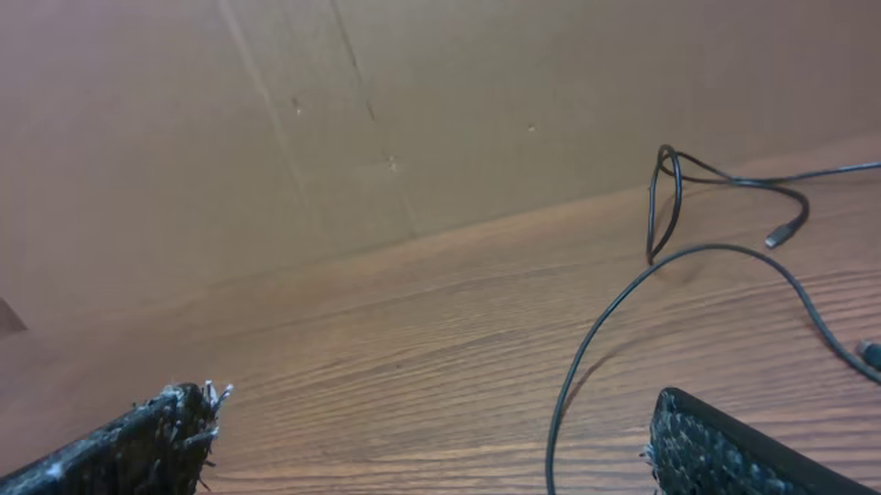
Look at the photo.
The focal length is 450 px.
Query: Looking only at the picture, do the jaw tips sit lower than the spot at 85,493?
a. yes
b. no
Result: b.
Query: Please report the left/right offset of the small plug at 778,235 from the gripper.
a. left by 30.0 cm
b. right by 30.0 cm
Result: b.
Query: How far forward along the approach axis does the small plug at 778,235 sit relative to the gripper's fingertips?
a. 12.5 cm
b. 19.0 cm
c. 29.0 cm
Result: c.
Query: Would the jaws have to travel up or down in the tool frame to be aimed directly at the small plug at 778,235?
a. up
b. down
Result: b.
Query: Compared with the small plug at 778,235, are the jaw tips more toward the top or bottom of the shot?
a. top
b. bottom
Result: b.
